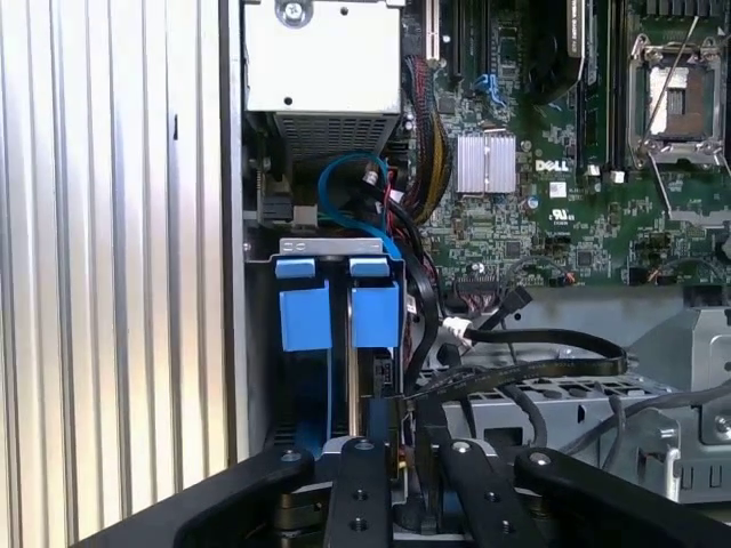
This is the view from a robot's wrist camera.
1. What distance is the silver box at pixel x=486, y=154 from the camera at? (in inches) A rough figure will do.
13 inches.
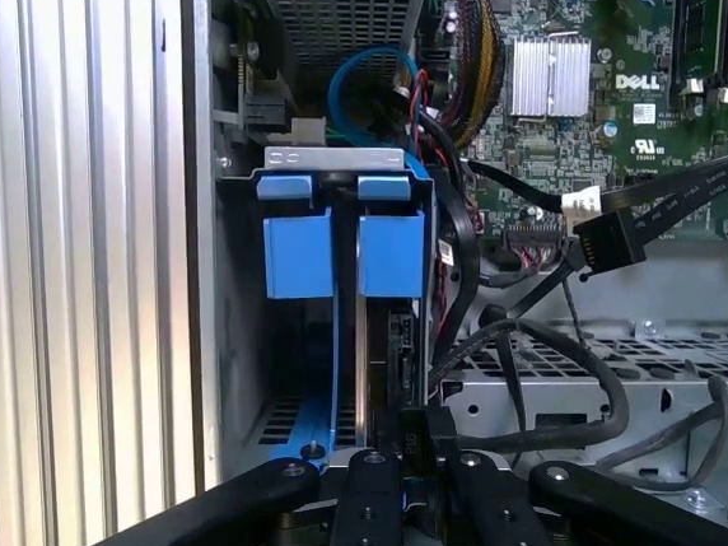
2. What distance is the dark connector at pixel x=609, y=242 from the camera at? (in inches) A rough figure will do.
5 inches.
